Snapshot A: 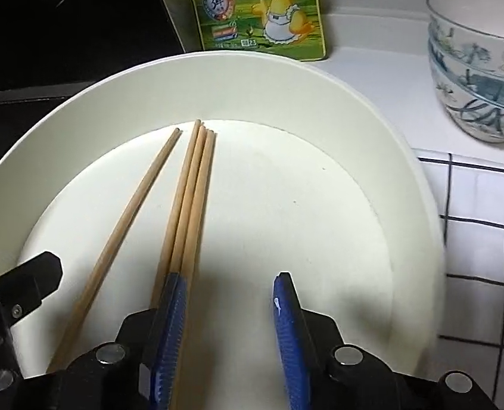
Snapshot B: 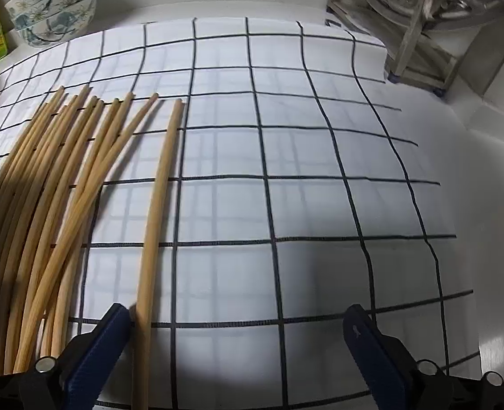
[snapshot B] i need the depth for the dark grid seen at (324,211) 142 millimeters
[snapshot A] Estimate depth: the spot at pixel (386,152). 176 millimeters
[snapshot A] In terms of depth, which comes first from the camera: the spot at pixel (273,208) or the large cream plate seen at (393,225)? the large cream plate seen at (393,225)
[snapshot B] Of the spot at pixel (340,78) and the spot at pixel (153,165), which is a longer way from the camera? the spot at pixel (340,78)
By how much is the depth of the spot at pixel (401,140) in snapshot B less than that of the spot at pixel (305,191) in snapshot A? 45 millimeters
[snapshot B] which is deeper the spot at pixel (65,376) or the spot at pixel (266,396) the spot at pixel (266,396)
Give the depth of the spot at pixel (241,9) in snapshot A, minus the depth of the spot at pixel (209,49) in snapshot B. 101 millimeters
